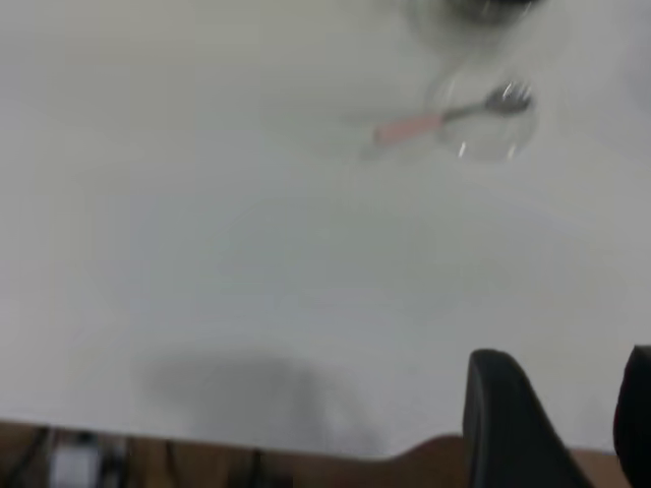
Which has the lower depth value, the point at column 575, row 353 or the point at column 499, row 471?
The point at column 499, row 471
What distance separates the point at column 369, row 135 from the camera?
49.2 cm
Could you estimate how far the point at column 121, row 273 is from the camera?
45.0 cm
